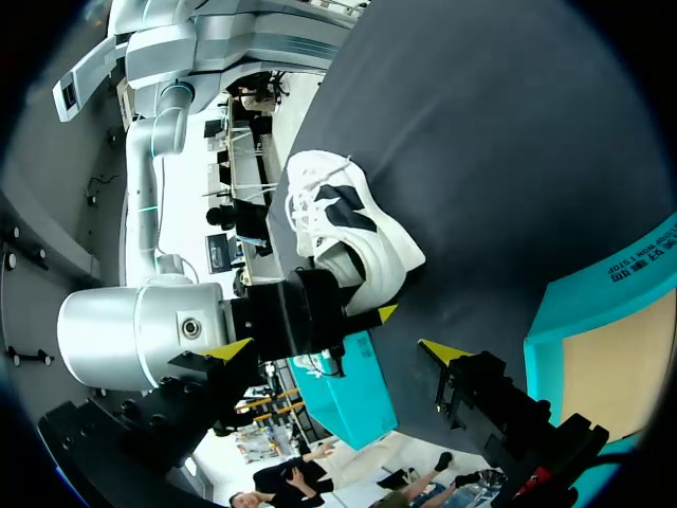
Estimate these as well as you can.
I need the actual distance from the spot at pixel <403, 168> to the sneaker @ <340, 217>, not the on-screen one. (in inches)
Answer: 6.4 inches
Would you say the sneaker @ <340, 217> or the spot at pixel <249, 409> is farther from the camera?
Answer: the spot at pixel <249, 409>
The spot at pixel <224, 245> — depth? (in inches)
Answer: 121.2 inches
